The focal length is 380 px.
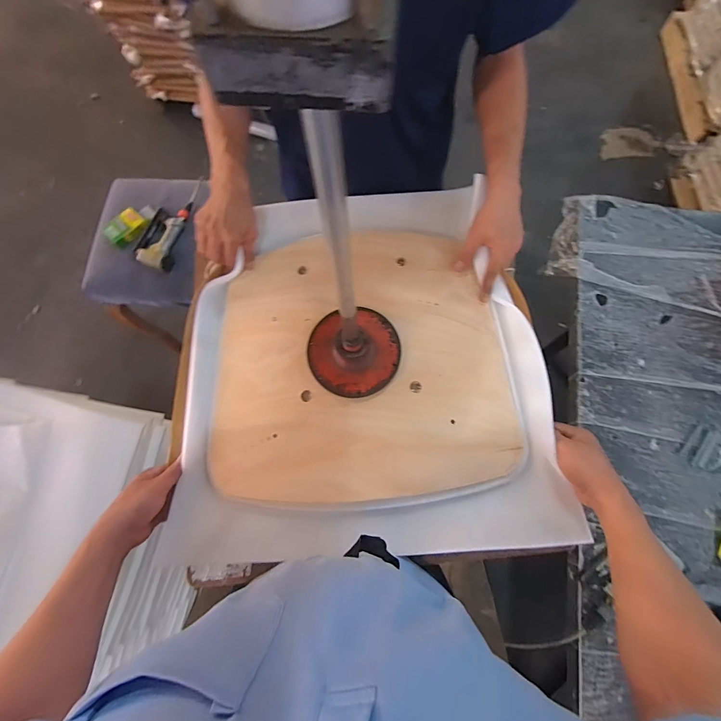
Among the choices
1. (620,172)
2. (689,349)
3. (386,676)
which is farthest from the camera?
(620,172)

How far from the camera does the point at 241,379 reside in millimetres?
594

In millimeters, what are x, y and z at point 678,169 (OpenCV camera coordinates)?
(1644, -986, 1940)

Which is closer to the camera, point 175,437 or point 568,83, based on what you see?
point 175,437

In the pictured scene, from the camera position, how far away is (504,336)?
608 millimetres

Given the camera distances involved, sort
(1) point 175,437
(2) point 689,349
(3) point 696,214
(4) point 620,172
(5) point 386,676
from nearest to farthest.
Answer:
1. (5) point 386,676
2. (1) point 175,437
3. (2) point 689,349
4. (3) point 696,214
5. (4) point 620,172

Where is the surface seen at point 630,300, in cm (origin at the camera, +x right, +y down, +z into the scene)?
(73.9, -16.4, 102.9)

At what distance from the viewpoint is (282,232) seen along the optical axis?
69.0cm

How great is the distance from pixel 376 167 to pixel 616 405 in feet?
2.693

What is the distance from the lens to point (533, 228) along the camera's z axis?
6.217ft

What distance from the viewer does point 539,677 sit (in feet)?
4.725

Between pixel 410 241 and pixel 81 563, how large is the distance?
651 mm

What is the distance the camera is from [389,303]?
609 millimetres

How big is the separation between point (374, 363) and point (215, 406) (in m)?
0.262

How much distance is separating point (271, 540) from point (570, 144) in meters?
2.443

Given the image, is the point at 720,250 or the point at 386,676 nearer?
the point at 386,676

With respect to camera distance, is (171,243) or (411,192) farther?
(171,243)

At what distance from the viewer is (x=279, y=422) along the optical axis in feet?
1.885

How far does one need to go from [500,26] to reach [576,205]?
74.2 centimetres

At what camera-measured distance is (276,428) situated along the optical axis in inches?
22.54

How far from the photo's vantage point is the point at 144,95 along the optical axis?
216.9cm

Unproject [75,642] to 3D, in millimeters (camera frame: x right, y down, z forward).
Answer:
(-313, 310, 412)

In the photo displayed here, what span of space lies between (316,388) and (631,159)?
2303 mm
